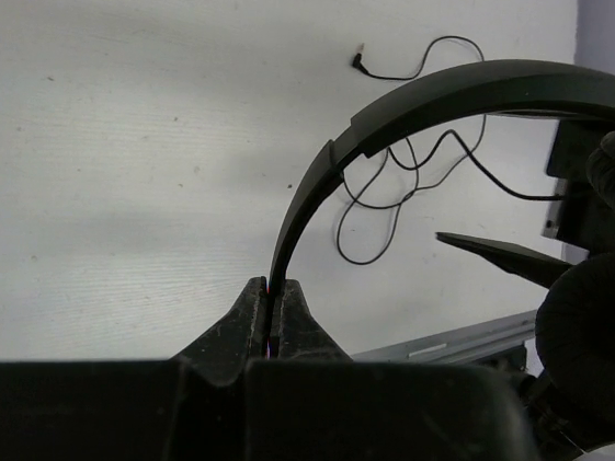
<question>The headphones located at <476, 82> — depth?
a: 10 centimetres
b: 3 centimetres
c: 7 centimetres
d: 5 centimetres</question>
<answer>a</answer>
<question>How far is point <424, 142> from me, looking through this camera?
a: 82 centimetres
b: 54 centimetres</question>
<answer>b</answer>
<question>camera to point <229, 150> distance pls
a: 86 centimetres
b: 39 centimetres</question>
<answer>b</answer>
